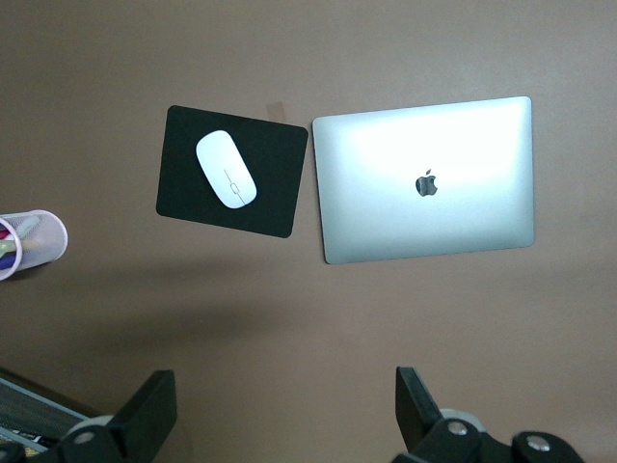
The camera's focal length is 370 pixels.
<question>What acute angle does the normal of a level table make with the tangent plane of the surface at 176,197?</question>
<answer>90°</answer>
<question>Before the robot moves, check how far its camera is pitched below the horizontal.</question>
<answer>82°</answer>
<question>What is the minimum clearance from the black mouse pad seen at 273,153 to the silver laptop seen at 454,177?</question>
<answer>1.0 cm</answer>
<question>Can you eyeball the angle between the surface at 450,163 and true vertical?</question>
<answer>89°</answer>
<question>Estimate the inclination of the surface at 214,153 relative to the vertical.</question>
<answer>80°</answer>
